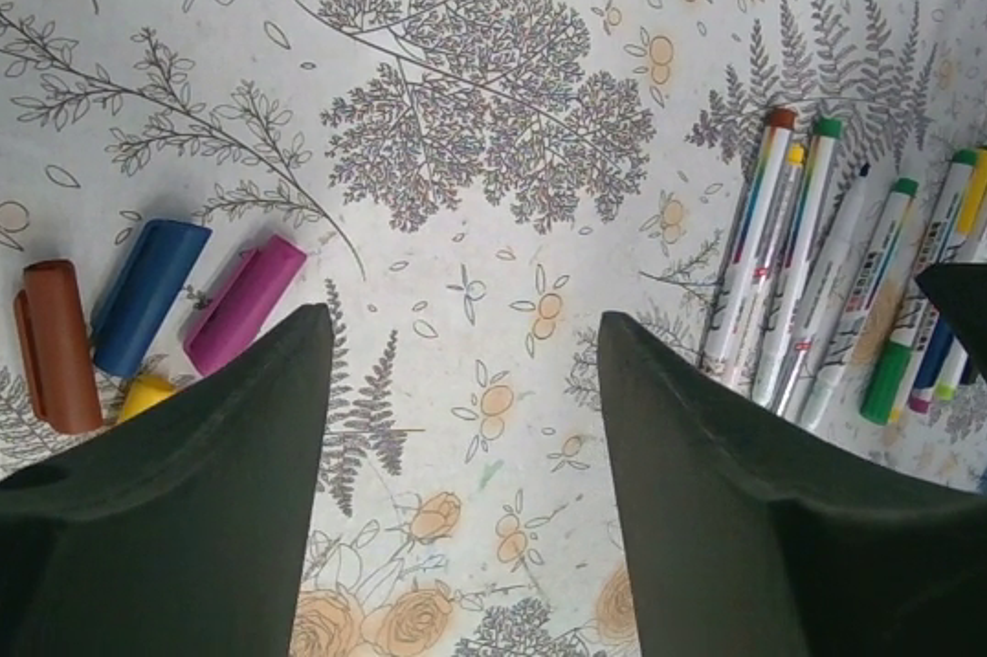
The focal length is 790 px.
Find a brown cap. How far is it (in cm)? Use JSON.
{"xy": [46, 307], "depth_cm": 18.0}
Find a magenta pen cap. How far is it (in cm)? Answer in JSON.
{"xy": [232, 322], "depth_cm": 20.3}
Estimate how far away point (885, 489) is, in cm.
6.8
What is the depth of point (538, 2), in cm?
24.3
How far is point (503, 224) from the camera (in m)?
0.253
